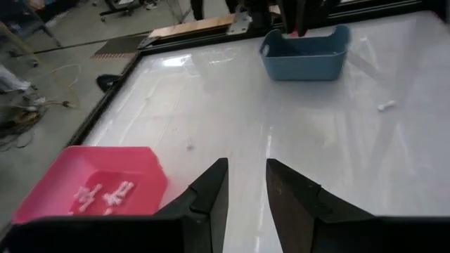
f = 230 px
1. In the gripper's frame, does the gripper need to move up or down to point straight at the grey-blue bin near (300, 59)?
up
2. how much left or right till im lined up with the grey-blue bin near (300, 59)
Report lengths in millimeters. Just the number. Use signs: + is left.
-113
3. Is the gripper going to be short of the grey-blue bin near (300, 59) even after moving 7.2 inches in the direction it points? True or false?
True
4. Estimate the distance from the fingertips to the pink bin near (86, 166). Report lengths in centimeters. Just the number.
39.4
